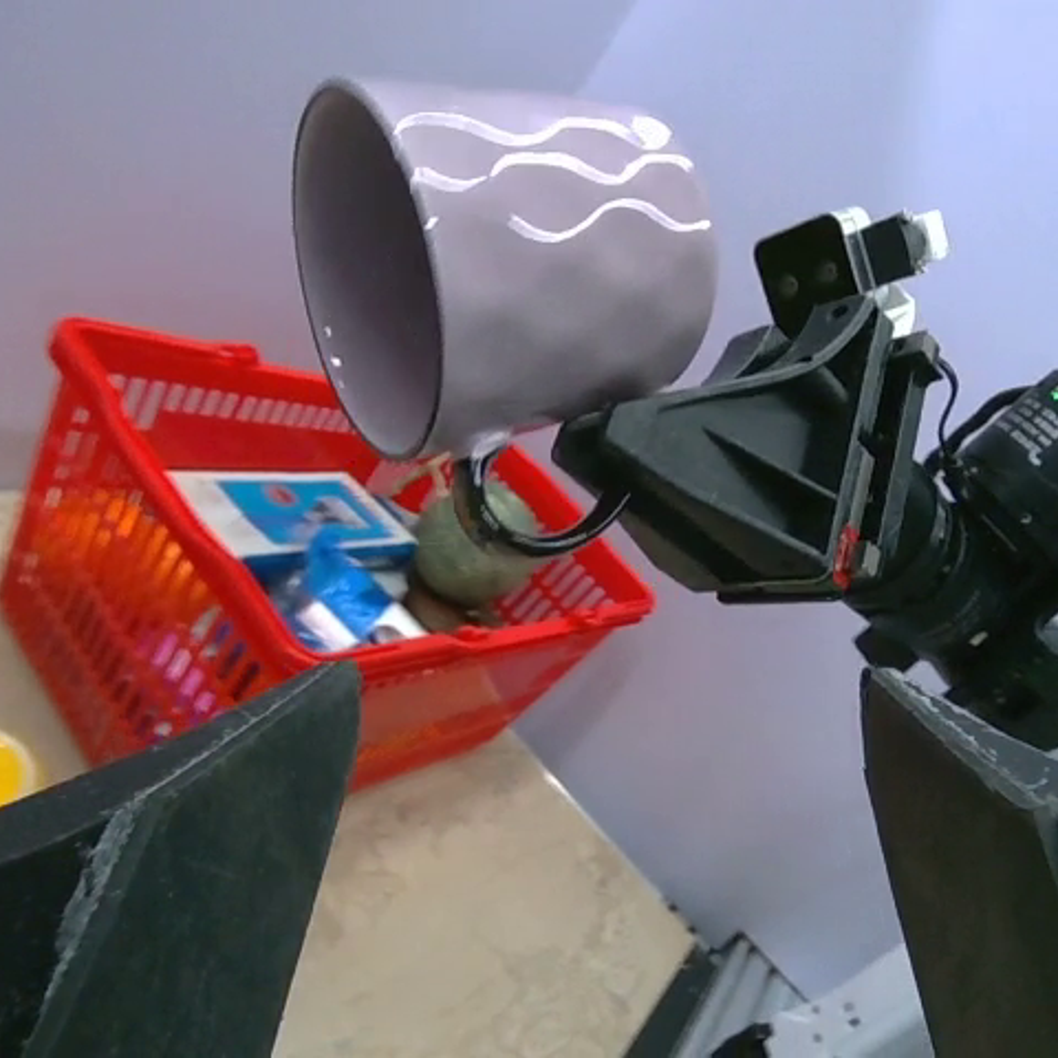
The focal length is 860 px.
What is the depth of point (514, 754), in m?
0.92
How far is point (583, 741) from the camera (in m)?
0.97
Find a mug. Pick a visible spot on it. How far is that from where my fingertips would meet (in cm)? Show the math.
Where the fingertips would meet: pixel (605, 678), depth ≈ 14.8 cm
Mug: pixel (510, 252), depth ≈ 18.4 cm
Forward = object depth − fingertip depth = 18.4 − 14.8 = 3.6 cm
Right of the fingertips ≈ -2.3 cm
Down from the fingertips ≈ -8.5 cm
Total distance = √(forward² + right² + down²) = √(3.6² + (-2.3)² + (-8.5)²) = 9.5 cm
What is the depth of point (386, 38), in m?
0.70
